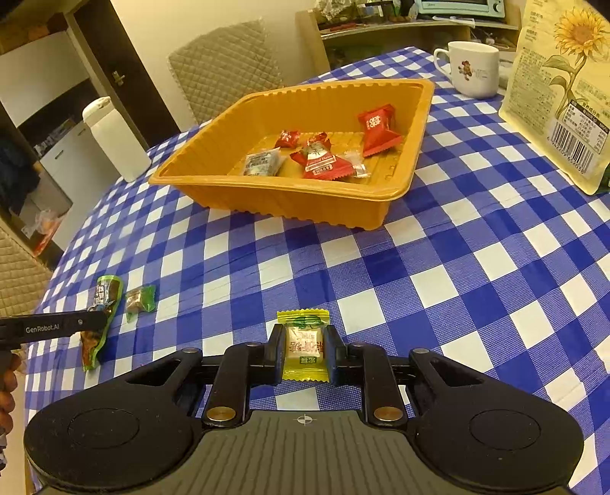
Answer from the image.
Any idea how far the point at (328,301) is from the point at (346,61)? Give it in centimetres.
They're about 131.5cm apart.

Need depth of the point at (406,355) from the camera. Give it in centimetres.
It's 16.3cm away.

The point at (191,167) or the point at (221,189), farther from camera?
The point at (191,167) is the more distant one.

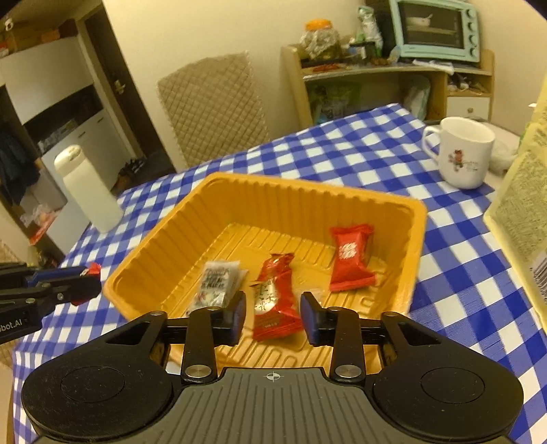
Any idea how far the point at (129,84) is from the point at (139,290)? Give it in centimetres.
They're about 308.8cm apart.

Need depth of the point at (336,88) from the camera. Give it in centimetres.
It's 108.0cm away.

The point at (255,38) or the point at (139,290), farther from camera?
The point at (255,38) is the more distant one.

